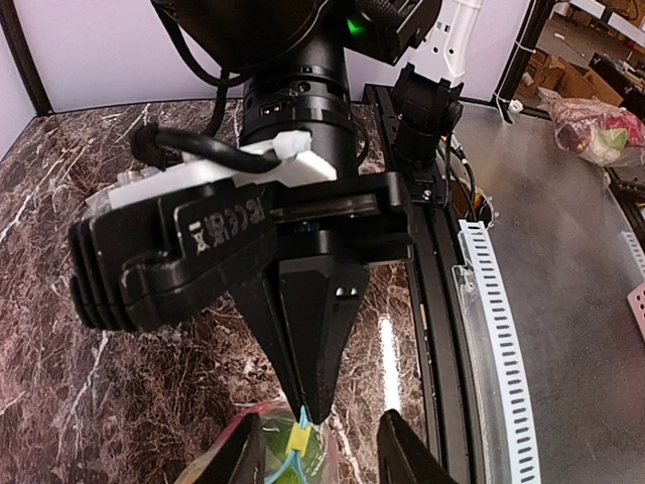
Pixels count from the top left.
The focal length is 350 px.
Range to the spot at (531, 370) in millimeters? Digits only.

316

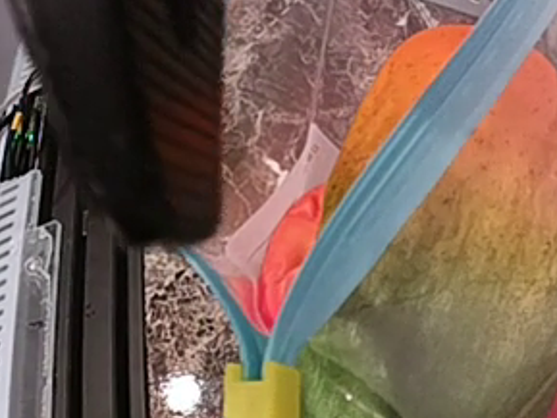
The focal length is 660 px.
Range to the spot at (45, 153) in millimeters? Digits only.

438

